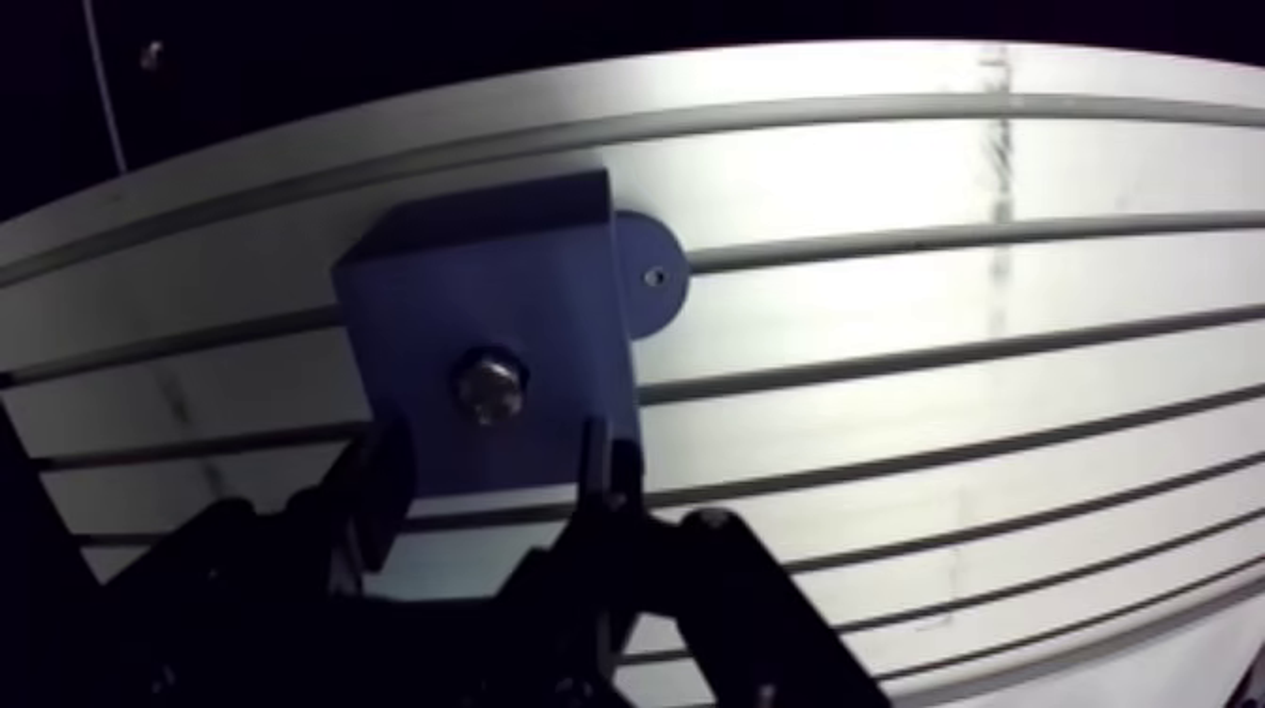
### Checking: how far is the metal bolt near (490,377) from my camera right now? Round it. Tell me briefly.
It's about 0.18 m away.

### the metal bolt near (490,377) how wide
Round it. Tell me briefly.
Somewhere near 0.02 m.

